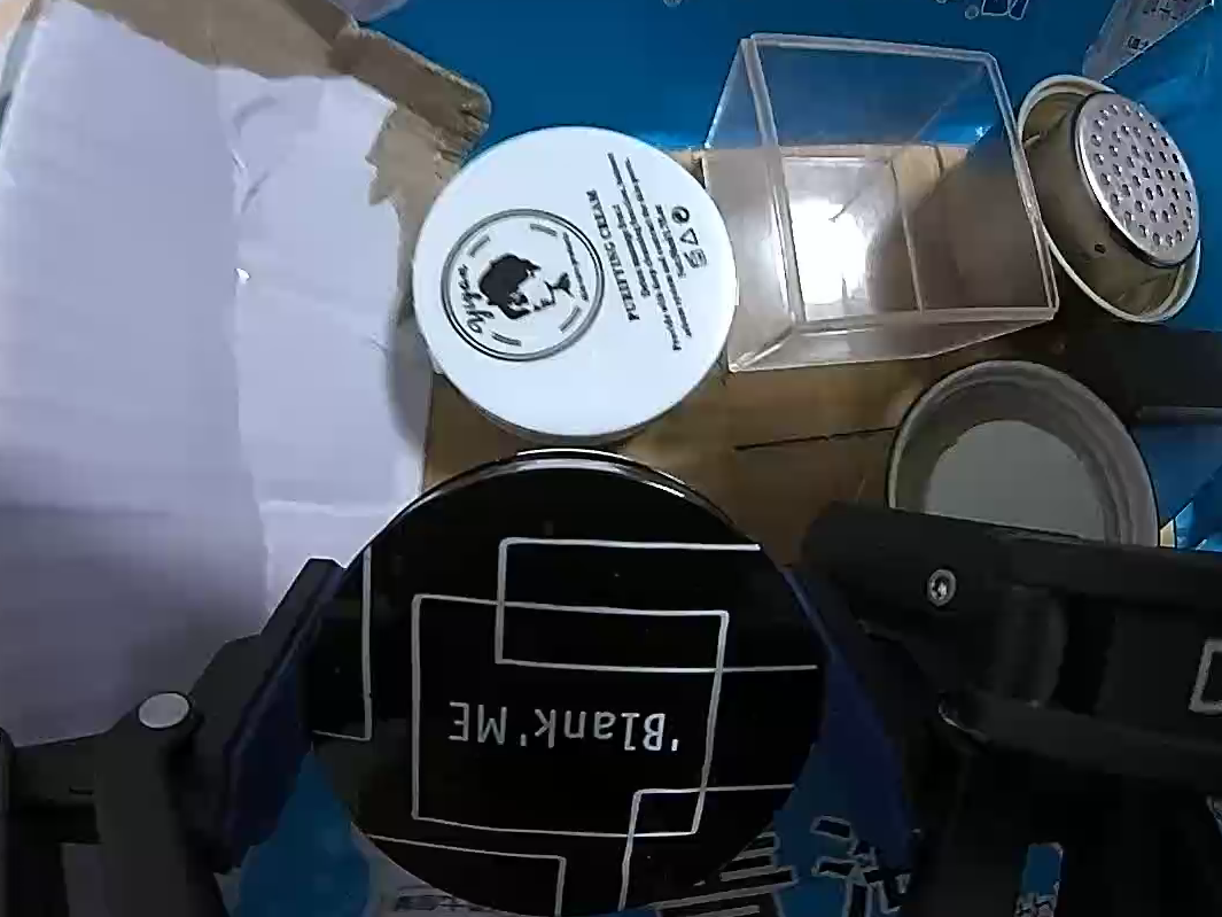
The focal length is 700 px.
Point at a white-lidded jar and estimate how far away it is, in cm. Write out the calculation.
Pixel: (575, 289)
Opposite edges: (462, 169), (687, 394)
Apparent span = sqrt((687 - 462)^2 + (394 - 169)^2) = 318 px
Physical span: about 6.0 cm
Distance = focal length * physical span / apparent span = 700 * 6.0 / 318 = 13.2 cm
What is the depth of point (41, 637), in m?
0.07
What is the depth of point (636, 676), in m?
0.09
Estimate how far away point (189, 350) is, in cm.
11.1
